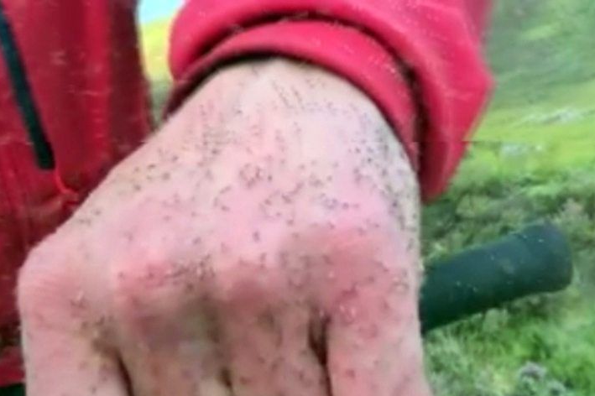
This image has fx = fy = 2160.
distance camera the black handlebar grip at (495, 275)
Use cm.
Approximately 87.8 cm.
